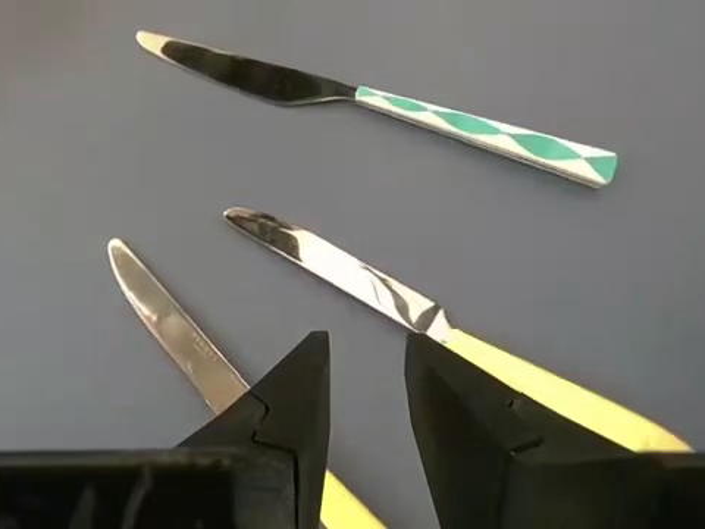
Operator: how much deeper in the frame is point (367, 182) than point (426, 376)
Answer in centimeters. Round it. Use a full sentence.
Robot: Point (367, 182) is farther from the camera than point (426, 376) by 12 centimeters.
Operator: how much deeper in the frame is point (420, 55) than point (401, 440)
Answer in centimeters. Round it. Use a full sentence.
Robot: Point (420, 55) is farther from the camera than point (401, 440) by 5 centimeters.
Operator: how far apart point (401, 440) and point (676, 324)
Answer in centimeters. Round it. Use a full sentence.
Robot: Measured point to point, point (401, 440) and point (676, 324) are 13 centimeters apart.
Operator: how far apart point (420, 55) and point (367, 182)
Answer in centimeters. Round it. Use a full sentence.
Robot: Point (420, 55) and point (367, 182) sit about 7 centimeters from each other.
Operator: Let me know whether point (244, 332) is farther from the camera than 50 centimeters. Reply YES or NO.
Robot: NO.
